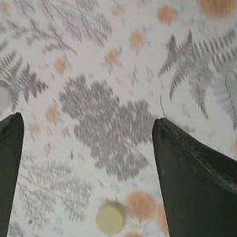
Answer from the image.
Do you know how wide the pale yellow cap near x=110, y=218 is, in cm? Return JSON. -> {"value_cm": 3.1}
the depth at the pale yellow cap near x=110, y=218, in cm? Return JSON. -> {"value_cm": 36.1}
